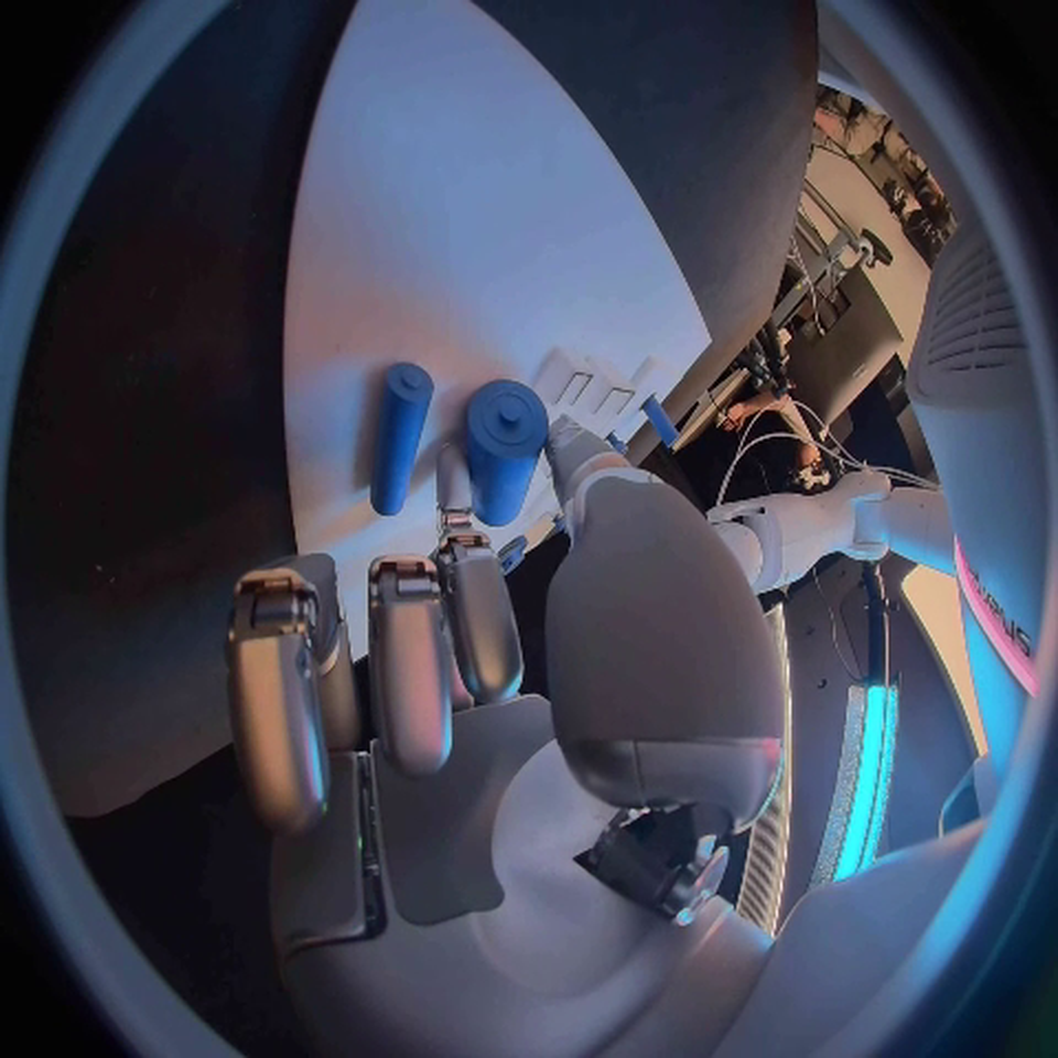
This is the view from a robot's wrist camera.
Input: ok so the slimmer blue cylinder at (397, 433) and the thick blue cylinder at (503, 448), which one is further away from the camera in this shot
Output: the thick blue cylinder
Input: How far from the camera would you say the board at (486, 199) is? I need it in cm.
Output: 5.7 centimetres
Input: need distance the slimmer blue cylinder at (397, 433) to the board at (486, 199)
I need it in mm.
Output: 57 millimetres
